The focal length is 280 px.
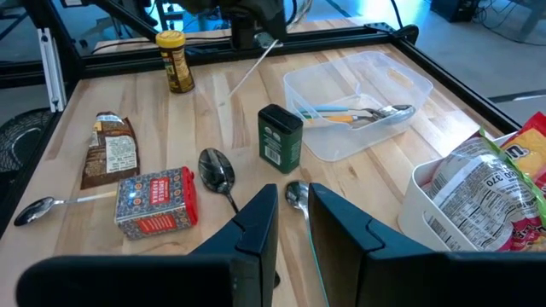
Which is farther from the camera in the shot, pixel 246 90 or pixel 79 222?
pixel 246 90

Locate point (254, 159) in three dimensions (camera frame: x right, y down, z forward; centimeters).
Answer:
(-2.5, 1.1, 41.4)

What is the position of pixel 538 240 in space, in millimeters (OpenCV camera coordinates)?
(212, 70, 219)

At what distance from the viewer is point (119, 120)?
0.433 meters

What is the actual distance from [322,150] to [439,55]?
8.591 feet

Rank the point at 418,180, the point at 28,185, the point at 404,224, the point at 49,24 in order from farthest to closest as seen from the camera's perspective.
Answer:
the point at 49,24, the point at 28,185, the point at 404,224, the point at 418,180

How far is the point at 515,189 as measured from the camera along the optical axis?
0.725 feet

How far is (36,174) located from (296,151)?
1.220 feet

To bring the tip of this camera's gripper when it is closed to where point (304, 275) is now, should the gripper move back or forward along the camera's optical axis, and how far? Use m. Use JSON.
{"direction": "forward", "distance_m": 0.185}

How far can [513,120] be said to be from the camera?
1.460 feet

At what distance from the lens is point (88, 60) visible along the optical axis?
0.595m

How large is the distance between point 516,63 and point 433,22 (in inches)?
38.70

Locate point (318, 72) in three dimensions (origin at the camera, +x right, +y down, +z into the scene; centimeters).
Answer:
(10.0, -17.0, 59.1)

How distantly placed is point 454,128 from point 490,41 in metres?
3.028

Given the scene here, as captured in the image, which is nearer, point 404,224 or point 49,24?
point 404,224

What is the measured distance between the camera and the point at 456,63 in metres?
2.346

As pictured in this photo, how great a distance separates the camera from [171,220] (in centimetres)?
31.1

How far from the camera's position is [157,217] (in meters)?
0.302

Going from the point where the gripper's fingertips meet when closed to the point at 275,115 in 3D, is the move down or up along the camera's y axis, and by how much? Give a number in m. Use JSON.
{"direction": "up", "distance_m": 0.064}

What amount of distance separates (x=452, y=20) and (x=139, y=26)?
3.488m

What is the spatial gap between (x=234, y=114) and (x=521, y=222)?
1.310 ft

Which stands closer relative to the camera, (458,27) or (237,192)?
(237,192)

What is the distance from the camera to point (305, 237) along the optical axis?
0.325 m

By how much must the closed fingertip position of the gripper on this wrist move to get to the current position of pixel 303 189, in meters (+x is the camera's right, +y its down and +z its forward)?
(0.031, 0.031, 0.254)

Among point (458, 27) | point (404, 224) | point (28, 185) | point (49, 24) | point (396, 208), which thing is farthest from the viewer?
point (458, 27)

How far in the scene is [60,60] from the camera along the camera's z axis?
1.758 feet

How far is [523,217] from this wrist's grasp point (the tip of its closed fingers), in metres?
0.218
